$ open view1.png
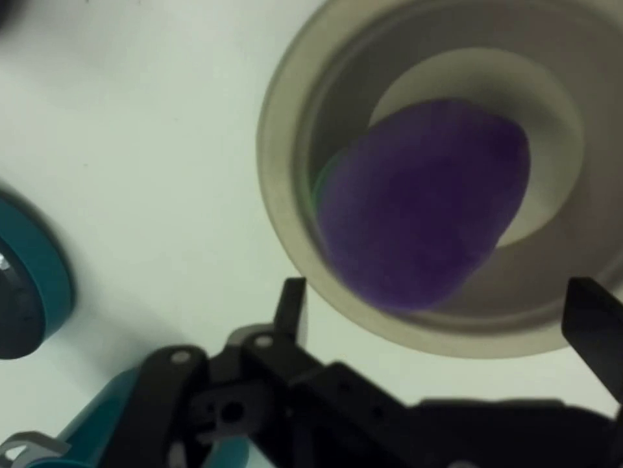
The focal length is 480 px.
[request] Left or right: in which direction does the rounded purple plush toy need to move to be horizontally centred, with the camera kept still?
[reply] left
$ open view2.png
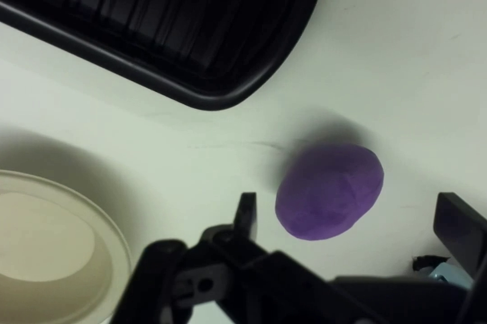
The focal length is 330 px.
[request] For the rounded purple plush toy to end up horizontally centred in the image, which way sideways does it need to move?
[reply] left
